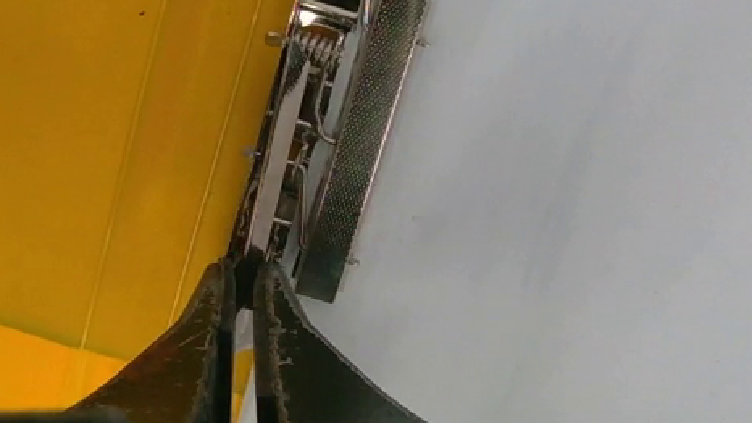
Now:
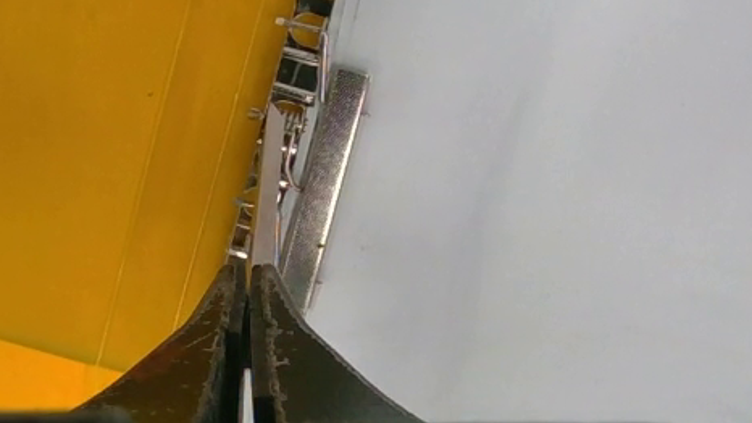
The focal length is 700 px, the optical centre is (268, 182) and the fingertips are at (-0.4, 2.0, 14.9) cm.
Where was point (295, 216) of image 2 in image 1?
[326, 176]
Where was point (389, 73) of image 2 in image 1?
out of view
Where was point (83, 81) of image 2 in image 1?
out of view
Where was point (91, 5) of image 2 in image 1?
out of view
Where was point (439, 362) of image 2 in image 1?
[506, 364]
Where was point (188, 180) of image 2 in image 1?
[189, 126]
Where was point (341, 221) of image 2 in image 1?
[385, 186]
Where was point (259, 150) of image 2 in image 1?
[278, 88]
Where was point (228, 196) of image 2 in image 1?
[240, 148]
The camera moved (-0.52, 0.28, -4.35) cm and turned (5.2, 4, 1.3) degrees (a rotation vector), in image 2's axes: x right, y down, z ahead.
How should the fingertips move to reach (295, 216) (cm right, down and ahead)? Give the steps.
In image 1: (326, 176)
Lens distortion: small
Without the rotation = (326, 176) rotated by (-5.2, -4, -1.3) degrees = (278, 239)
Parallax in y = 239 - 216 = 23 px
Pixels from centre = 239 - 182 = 57 px
Depth = (focal length × move down - pixels from centre × move ahead) / parallax = (700 × 0.28 - 57 × (-4.35)) / 23 = (196 - (-247.95)) / 23 = 443.95 / 23 = 19.3 cm
Right of the camera = (x - centre x) × depth / focal length = (295 - 268) × 19.3 / 700 = 0.7 cm
Down from the camera = (y - centre y) × depth / focal length = (216 - 182) × 19.3 / 700 = 0.9 cm
Offset = (right, down, depth) - fingertips = (0.7, 0.9, 19.3) - (-0.4, 2.0, 14.9) = (1.1, -1.1, 4.4) cm
Between the fingers? no
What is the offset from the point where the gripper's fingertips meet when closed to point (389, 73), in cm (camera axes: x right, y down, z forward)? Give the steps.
In image 1: out of view, so can't triangulate
Depth ≈ 18.8 cm
Right of the camera = (x - centre x) × depth / focal length = (389 - 268) × 18.8 / 700 = 3.2 cm
Down from the camera = (y - centre y) × depth / focal length = (73 - 182) × 18.8 / 700 = -2.9 cm
Offset = (right, down, depth) - fingertips = (3.2, -2.9, 18.8) - (-0.4, 2.0, 14.9) = (3.6, -4.9, 3.9) cm
Between the fingers? no
